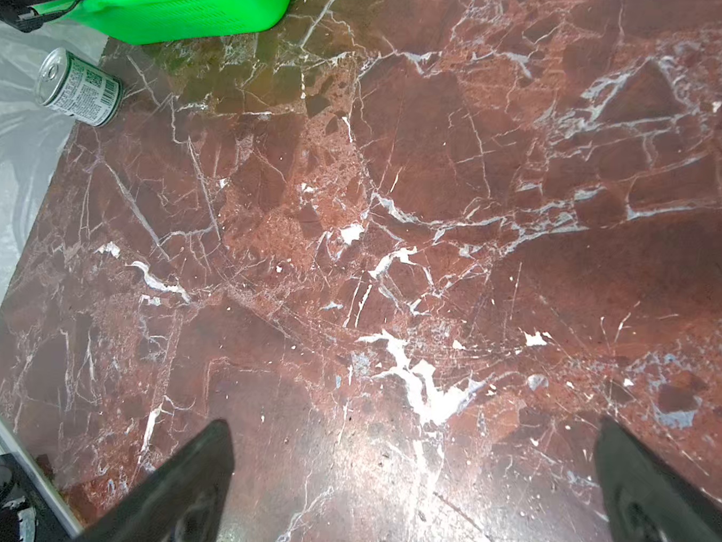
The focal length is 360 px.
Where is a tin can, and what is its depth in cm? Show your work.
Position in the image: (76, 88)
Endpoints: (66, 114), (91, 64)
Size in the image = √((91 − 66)² + (114 − 64)²) = 56 px
Actual size ≈ 6.8 cm
Depth = focal length × actual size / size in the image = 360 × 6.8 / 56 = 43.7 cm
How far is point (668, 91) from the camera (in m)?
0.22
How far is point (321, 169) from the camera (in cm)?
32.2
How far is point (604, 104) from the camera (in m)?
0.24
